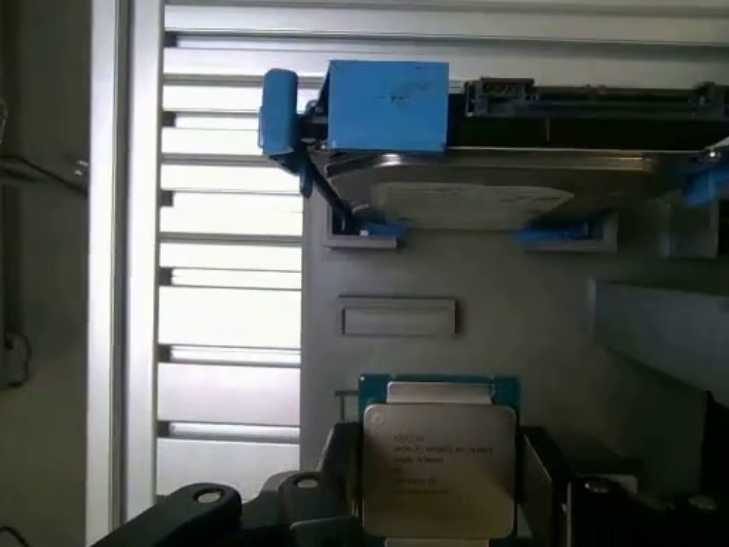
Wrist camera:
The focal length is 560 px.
In this picture, how far from the camera is point (130,343)? 29.5 cm.
Range to the cpu? The cpu sits about 13.6 cm away.
how far between point (435,33) and point (175,293) My estimate is 18.6 cm.
how far between point (164,405) and the hard drive @ (508,151) It comes to 23.6 cm.
Estimate the distance that separates the grey fixture @ (535,293) and point (7,13). Just about 128.5 cm.
